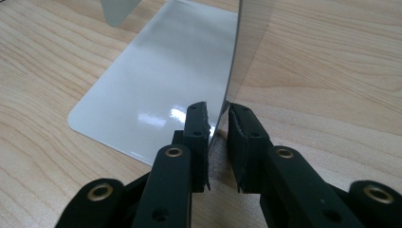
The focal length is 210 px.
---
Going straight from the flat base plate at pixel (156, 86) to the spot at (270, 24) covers 10.4 centimeters.
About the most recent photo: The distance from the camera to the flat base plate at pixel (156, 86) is 13.2 centimeters.
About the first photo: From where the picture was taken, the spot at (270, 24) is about 16.3 centimeters away.
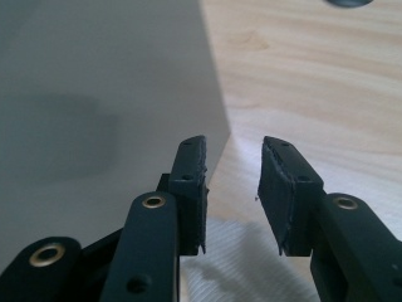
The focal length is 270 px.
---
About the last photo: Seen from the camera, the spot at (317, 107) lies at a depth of 19.8 centimeters.
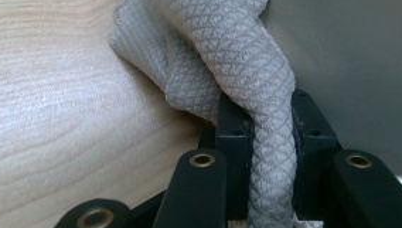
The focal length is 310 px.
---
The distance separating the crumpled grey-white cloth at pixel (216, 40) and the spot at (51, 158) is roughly 7.9 centimeters.
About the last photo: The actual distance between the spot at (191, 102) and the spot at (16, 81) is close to 7.5 centimeters.
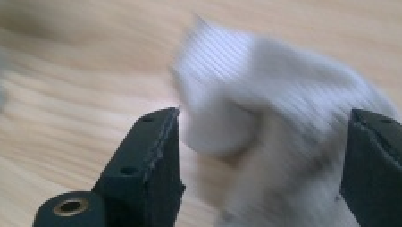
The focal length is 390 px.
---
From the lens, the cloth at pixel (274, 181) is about 16.0 centimeters away.
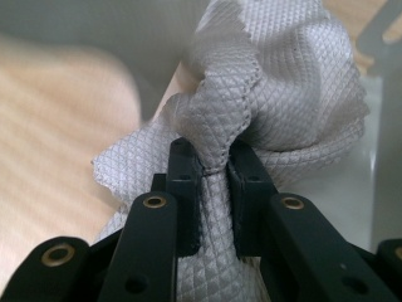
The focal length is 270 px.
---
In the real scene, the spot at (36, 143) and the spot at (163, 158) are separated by 6.4 centimeters, point to point.
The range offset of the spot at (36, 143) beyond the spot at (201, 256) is 4.0 centimeters.
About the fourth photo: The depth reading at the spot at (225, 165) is 17.5 centimeters.
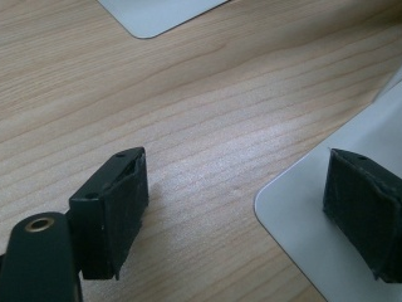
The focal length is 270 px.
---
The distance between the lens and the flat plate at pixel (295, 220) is 10.3 centimeters.
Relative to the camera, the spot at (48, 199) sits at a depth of 10.8 centimeters.
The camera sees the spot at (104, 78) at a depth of 13.9 centimeters.
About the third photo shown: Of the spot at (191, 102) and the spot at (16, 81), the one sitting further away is the spot at (16, 81).
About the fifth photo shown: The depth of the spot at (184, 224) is 7.4 centimeters.
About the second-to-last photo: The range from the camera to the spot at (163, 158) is 9.6 centimeters.
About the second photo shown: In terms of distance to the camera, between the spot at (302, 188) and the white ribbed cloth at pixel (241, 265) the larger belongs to the white ribbed cloth at pixel (241, 265).
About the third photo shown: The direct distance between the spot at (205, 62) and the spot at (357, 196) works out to 5.7 centimeters.
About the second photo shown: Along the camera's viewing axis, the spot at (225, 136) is 20.2 centimeters out.
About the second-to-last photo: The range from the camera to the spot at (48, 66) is 13.1 centimeters.
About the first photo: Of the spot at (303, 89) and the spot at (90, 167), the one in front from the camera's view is the spot at (90, 167).
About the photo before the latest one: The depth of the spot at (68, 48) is 13.5 centimeters.
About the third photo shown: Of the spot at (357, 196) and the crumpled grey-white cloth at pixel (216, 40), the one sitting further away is the crumpled grey-white cloth at pixel (216, 40).
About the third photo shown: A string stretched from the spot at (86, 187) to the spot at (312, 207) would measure 8.4 centimeters.
